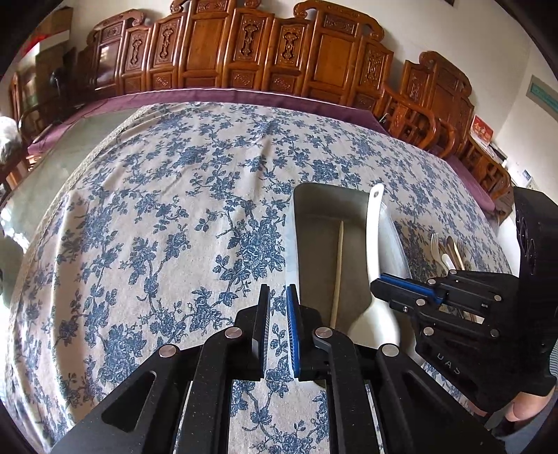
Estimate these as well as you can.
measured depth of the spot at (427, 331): 0.097 m
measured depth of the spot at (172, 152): 0.323 m
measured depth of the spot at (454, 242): 0.296 m
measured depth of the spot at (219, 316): 0.187 m
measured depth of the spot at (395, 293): 0.146 m
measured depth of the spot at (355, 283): 0.232 m
